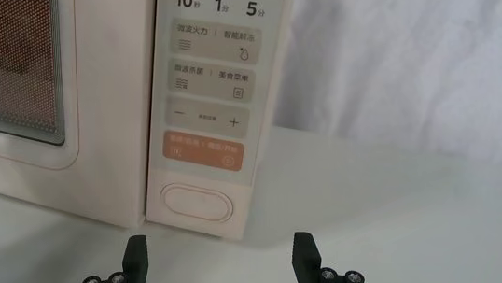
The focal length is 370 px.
Q: How long is the orange key at column 203, row 149 at its longest point?
A: 59 mm
Q: From this vantage point, how far off is the orange key at column 203, row 149?
A: 266 mm
